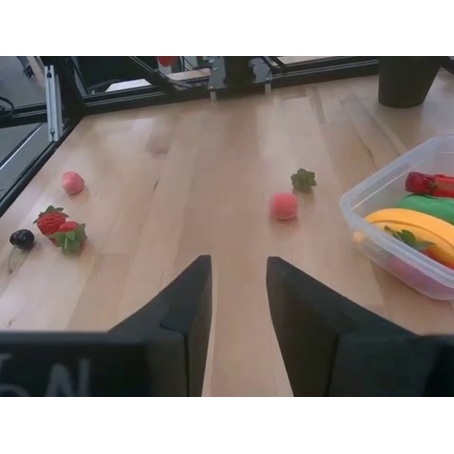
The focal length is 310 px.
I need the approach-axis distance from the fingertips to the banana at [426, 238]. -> 5.4 inches.
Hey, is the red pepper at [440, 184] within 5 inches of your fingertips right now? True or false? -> False.
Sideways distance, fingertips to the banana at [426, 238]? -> Right: 6.7 inches.
